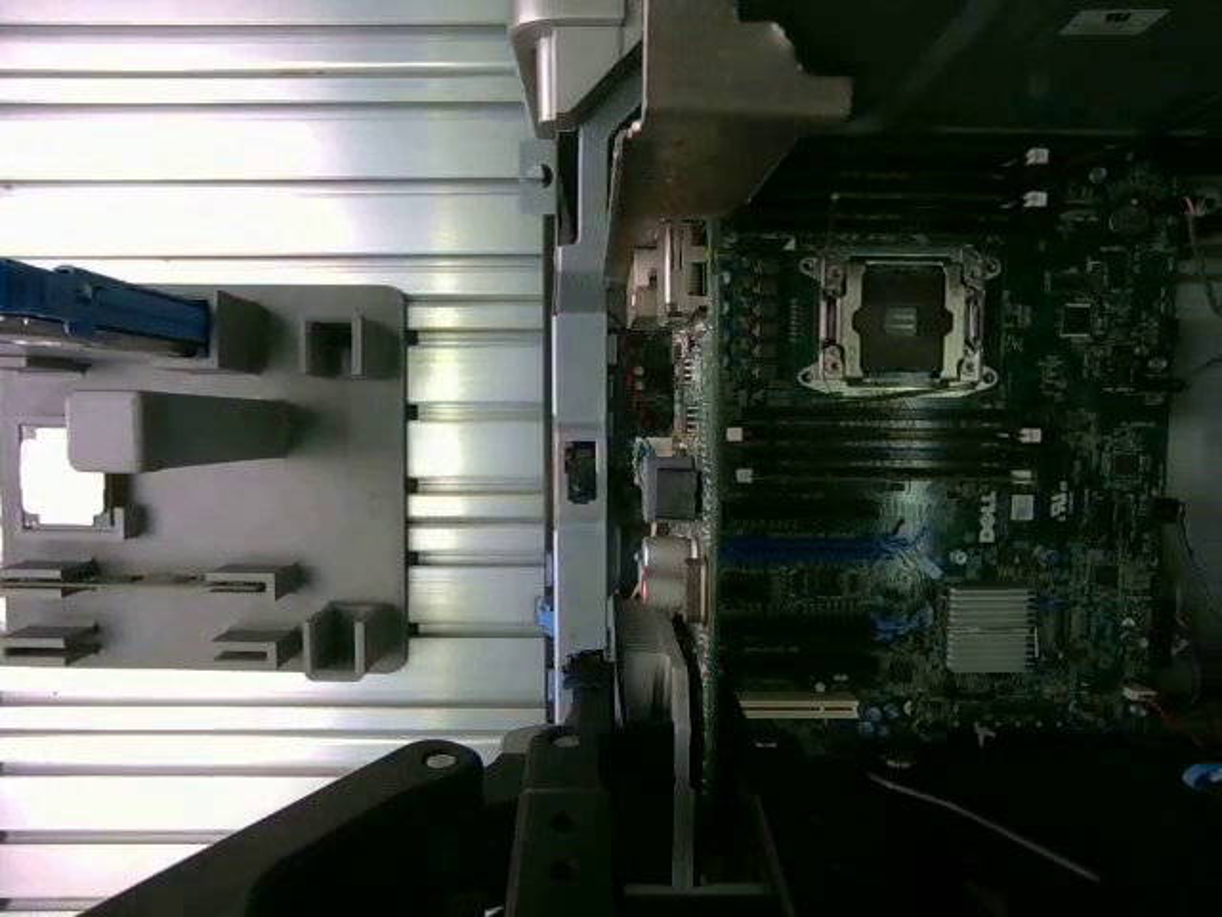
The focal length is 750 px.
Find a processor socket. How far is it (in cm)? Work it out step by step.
Pixel: (902, 310)
Edge pixels: (818, 321), (982, 321)
Apparent span = 982 - 818 = 164 px
Real span ~ 8.3 cm
Distance = focal length * real span / apparent span = 750 * 8.3 / 164 = 38.0 cm
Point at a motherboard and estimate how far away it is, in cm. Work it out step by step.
Pixel: (923, 390)
Edge pixels: (914, 737), (930, 177)
Apparent span = sqrt((930 - 914)**2 + (737 - 177)**2) = 560 px
Real span ~ 28.9 cm
Distance = focal length * real span / apparent span = 750 * 28.9 / 560 = 38.7 cm
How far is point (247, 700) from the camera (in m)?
0.416
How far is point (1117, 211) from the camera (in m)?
0.372
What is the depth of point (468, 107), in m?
0.391
